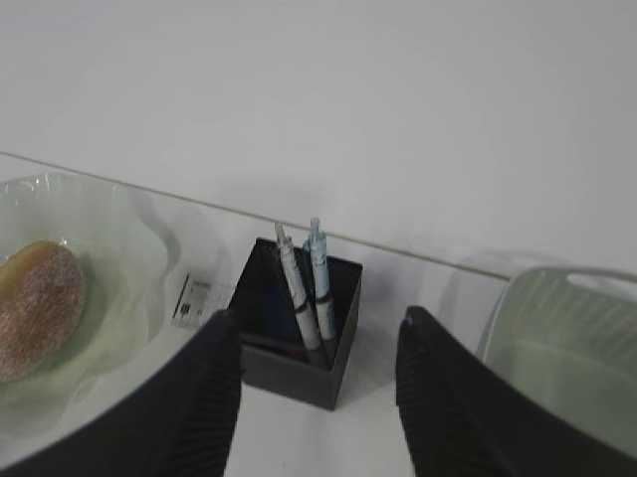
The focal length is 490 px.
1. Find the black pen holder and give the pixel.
(299, 367)
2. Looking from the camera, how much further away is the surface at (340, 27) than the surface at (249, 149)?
3.9 in
